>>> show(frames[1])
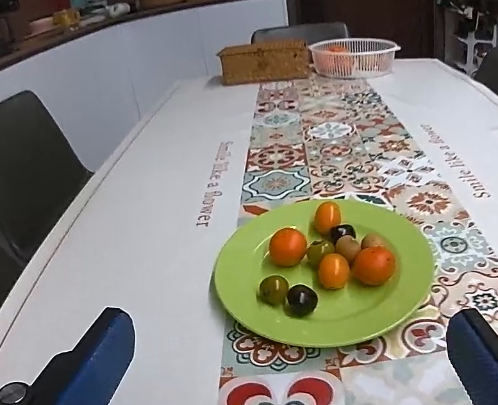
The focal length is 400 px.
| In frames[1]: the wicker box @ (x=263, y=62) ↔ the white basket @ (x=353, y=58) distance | 10.1in |
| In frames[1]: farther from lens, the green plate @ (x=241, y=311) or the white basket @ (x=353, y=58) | the white basket |
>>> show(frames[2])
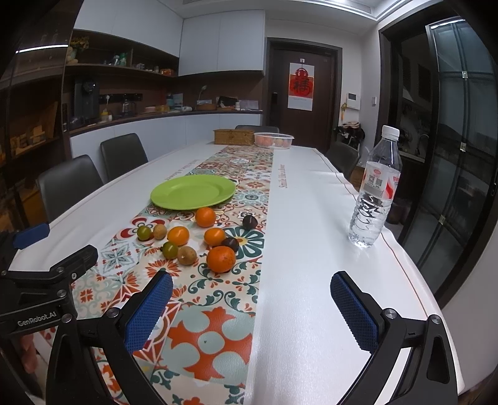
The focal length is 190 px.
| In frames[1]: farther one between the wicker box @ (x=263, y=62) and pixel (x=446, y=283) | the wicker box @ (x=263, y=62) |
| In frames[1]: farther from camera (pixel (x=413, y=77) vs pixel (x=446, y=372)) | pixel (x=413, y=77) |
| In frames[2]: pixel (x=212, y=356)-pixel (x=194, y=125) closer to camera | pixel (x=212, y=356) |
